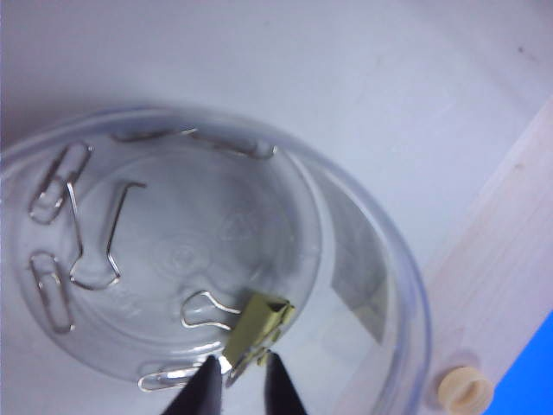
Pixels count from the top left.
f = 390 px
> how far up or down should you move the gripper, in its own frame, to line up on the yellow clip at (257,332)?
21 millimetres down.
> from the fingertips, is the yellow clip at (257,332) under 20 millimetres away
No.
